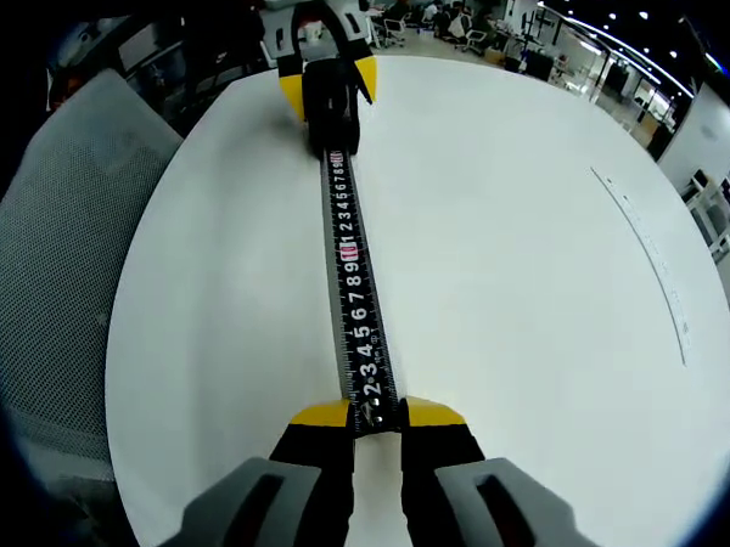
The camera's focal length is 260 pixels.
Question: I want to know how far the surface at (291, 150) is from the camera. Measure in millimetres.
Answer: 233 mm

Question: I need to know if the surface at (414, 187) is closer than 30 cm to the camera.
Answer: yes

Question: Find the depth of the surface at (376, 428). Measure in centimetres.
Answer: 10.6 cm

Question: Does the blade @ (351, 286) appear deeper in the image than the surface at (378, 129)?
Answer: no

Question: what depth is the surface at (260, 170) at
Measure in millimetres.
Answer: 219 mm

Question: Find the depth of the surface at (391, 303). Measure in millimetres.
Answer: 154 mm

